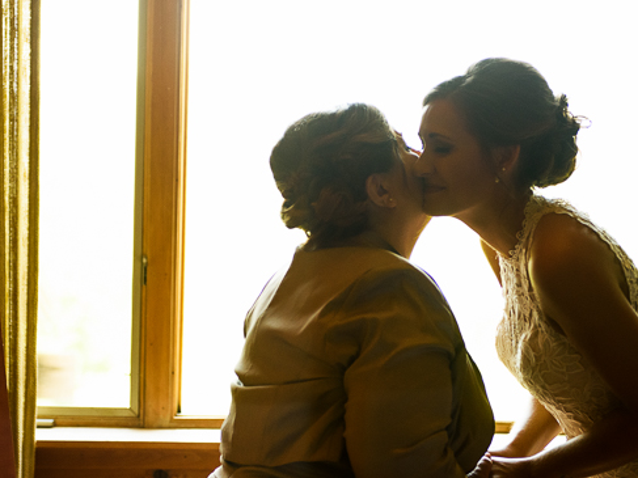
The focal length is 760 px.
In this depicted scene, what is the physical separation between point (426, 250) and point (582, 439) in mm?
1158

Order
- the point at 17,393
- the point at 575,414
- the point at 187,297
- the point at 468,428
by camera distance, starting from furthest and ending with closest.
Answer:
the point at 187,297 > the point at 17,393 > the point at 575,414 > the point at 468,428

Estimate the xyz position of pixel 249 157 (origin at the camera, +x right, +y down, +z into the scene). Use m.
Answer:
(-0.21, -0.25, 2.32)

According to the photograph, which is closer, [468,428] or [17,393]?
[468,428]

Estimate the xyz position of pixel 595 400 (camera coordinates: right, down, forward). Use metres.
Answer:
(0.47, 0.28, 1.36)

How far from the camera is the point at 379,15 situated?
2.33 m

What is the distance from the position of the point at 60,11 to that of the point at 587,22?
1.60m

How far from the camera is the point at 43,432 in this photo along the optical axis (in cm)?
218

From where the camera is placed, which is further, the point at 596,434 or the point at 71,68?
the point at 71,68

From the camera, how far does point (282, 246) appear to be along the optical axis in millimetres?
2357

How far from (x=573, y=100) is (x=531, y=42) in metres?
0.22

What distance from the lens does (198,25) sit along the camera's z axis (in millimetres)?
2278

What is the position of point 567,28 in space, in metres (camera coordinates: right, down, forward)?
(0.76, -0.65, 2.40)

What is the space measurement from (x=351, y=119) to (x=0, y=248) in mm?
1243

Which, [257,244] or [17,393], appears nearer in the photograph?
[17,393]

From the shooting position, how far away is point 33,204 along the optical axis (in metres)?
2.02

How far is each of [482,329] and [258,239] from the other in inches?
29.7

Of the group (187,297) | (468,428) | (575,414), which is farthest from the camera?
(187,297)

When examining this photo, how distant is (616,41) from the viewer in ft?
7.97

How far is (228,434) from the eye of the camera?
111 centimetres

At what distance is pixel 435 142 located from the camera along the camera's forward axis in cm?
137

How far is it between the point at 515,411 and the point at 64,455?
1.37 meters

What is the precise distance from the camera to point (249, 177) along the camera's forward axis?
91.8 inches
